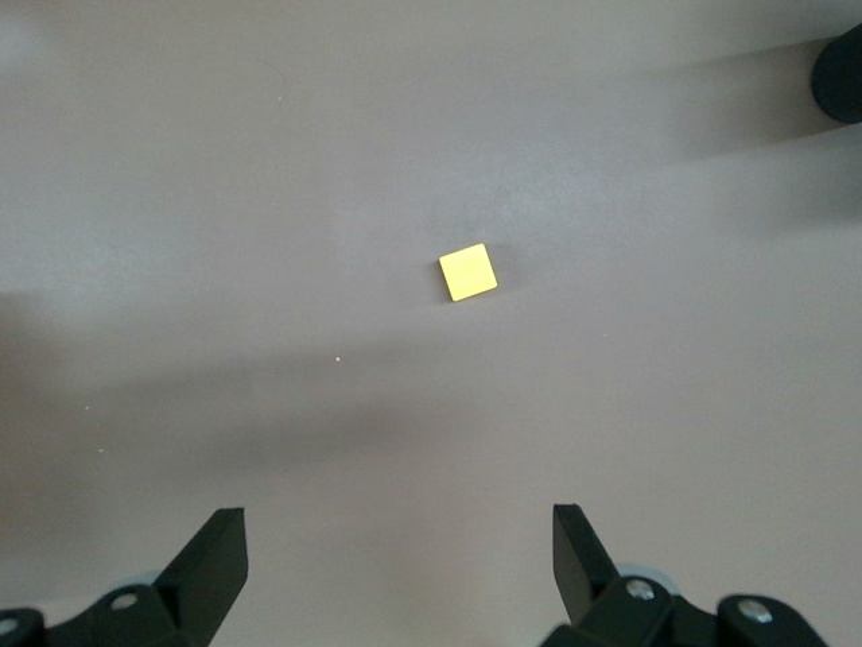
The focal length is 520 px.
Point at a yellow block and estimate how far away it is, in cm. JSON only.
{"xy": [468, 270], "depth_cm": 54.9}
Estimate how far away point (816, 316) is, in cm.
59.0
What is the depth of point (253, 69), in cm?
57.2
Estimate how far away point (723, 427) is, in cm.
60.9
